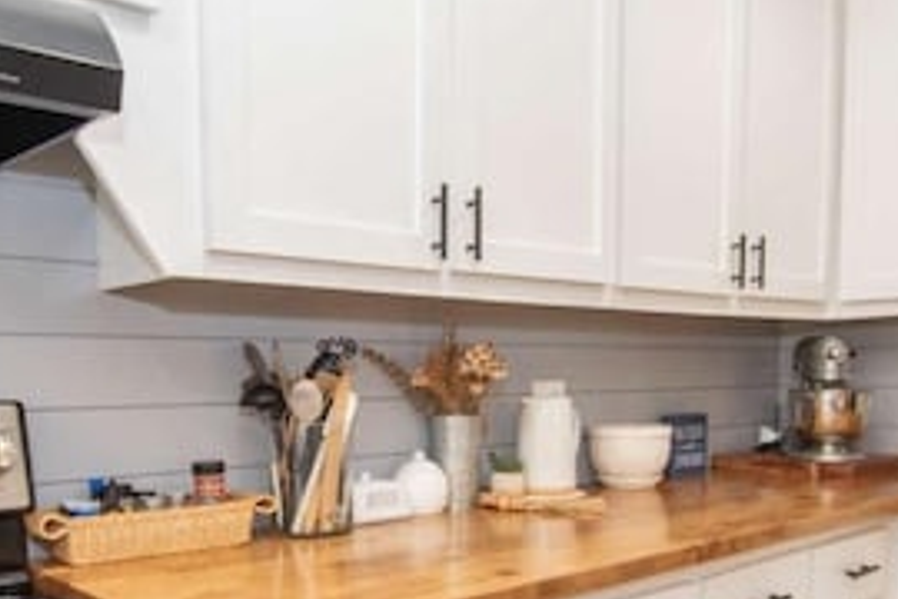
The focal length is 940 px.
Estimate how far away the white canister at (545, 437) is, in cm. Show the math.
Opposite edges: (549, 380), (549, 494)
Physical size ≈ 24.4 cm
Size in pixels = 494 − 380 = 114 px
Depth = focal length × physical size ÷ size in pixels = 940 × 24.4 ÷ 114 = 201.2 cm
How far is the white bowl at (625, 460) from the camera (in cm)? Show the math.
Opposite edges: (589, 455), (670, 455)
Physical size ≈ 19.2 cm
Size in pixels = 670 − 589 = 81 px
Depth = focal length × physical size ÷ size in pixels = 940 × 19.2 ÷ 81 = 222.8 cm
